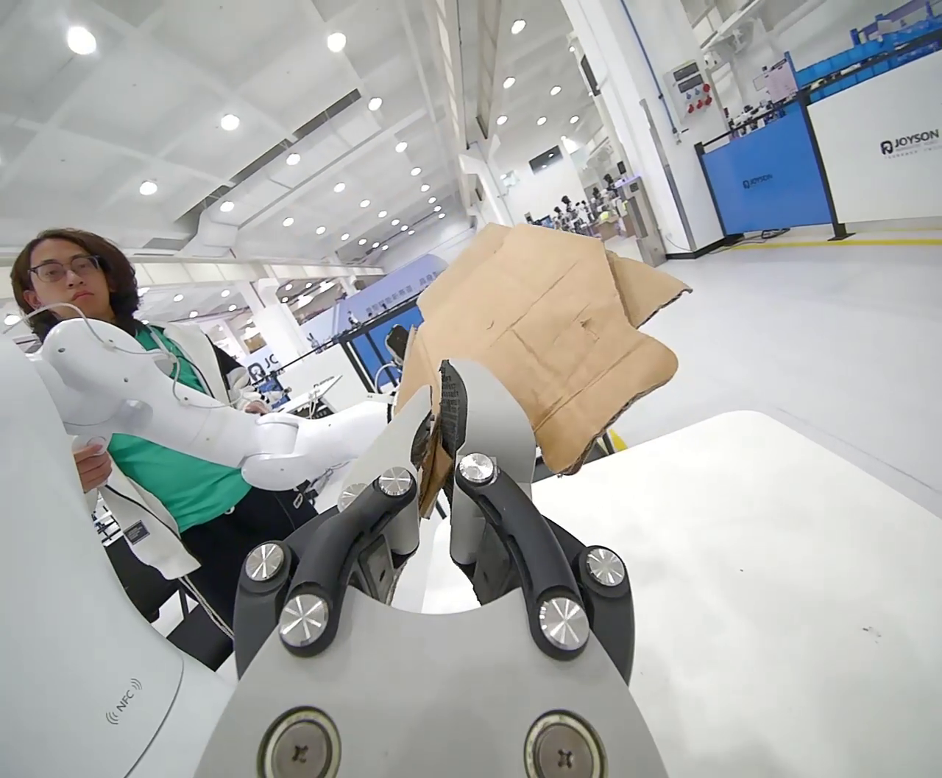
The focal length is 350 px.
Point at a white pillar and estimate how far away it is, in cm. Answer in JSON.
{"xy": [273, 317], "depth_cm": 542.6}
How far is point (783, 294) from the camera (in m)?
2.128
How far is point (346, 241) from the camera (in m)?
6.135
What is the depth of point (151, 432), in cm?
49.1
